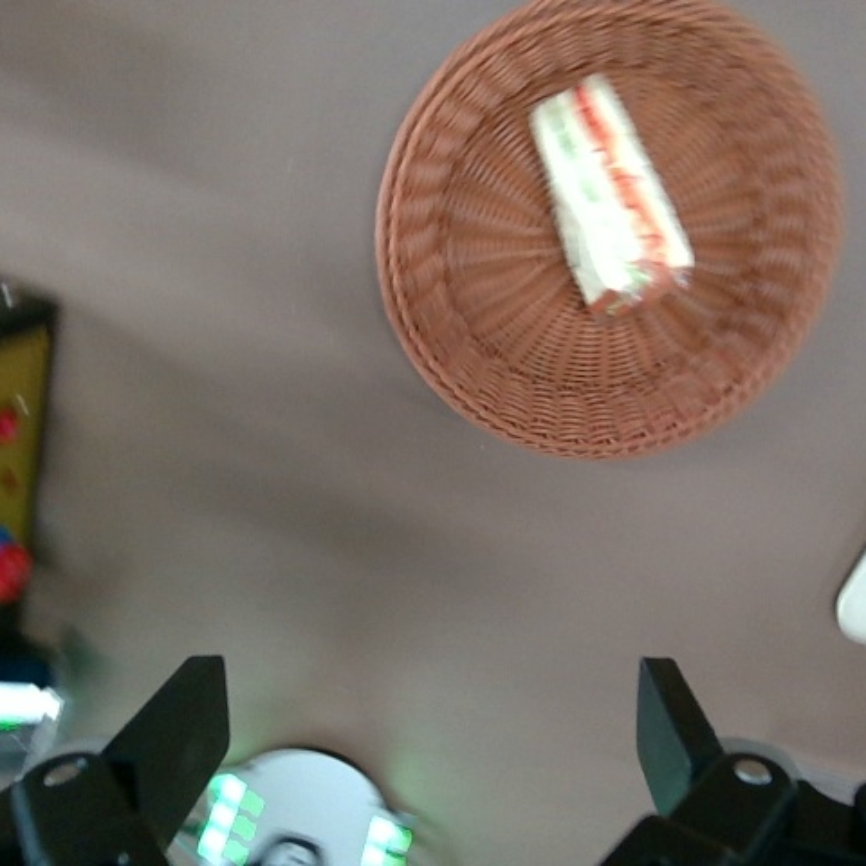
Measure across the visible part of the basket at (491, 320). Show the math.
Actual size: about 29.2 cm
Edges: (377, 229), (839, 229)
Size in the image = 839 - 377 = 462 px
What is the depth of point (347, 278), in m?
0.514
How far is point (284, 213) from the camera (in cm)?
49.9
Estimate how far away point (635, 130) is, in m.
0.462
